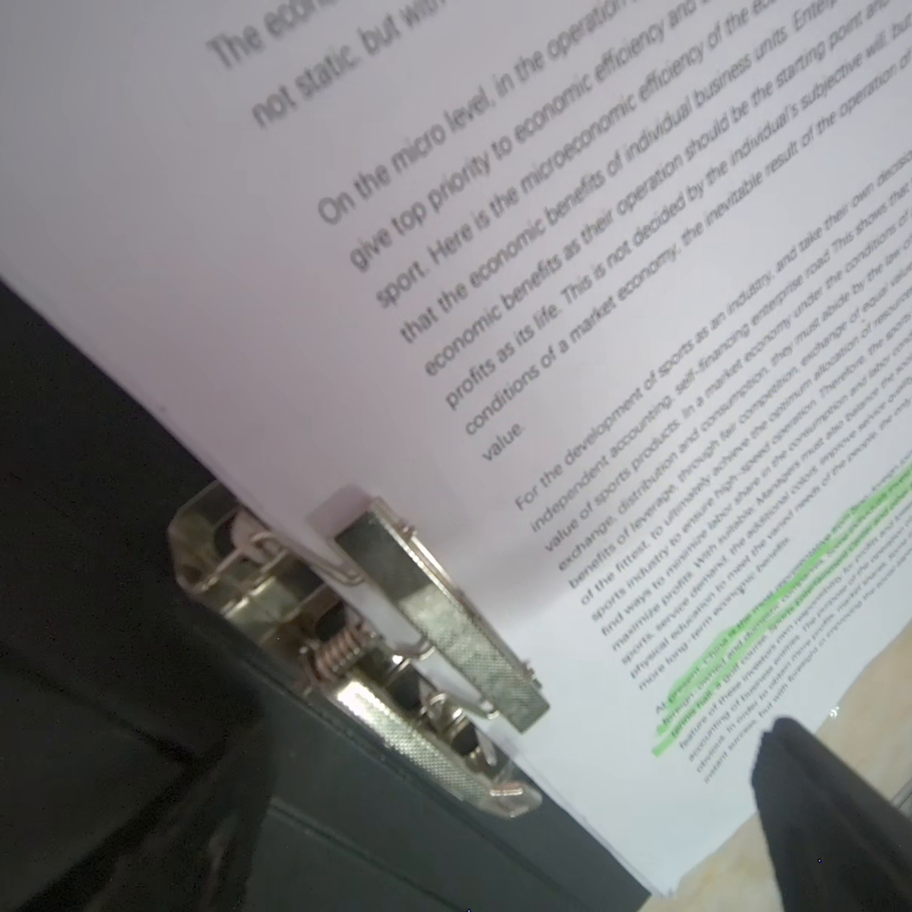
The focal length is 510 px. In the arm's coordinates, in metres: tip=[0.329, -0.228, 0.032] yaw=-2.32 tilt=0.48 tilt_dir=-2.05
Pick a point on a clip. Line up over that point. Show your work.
Clip: at (435, 624)
Where the gripper would land: (470, 677)
Gap right in the image: about -0.007 m
Gap up in the image: about 0.016 m
Image right, in the arm's axes = (cos(yaw), sin(yaw)) = (cos(-2.32), sin(-2.32)) = (-0.681, -0.732)
Image up, in the arm's axes = (-sin(yaw), cos(yaw)) = (0.732, -0.681)
Move = gap right * image right + gap up * image up = -0.007 * (-0.681, -0.732) + 0.016 * (0.732, -0.681) = (0.016, -0.006) m
Goal = tip + move = (0.329, -0.228) + (0.016, -0.006) = (0.345, -0.234) m
Length of the move = sqrt(0.016^2 + (-0.006)^2) = 0.017 m
Lined up to begin with (within 0.02 m)? 0.017 < 0.02, so yes
